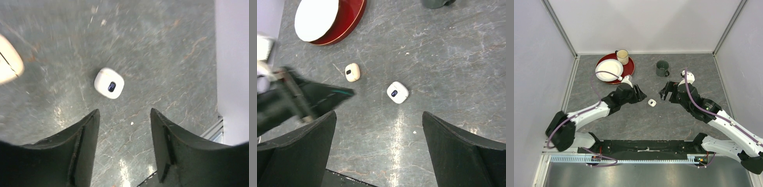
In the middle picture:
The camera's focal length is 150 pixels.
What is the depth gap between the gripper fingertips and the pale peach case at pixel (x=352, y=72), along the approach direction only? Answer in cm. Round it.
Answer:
25 centimeters.
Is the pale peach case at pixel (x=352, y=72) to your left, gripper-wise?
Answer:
Yes
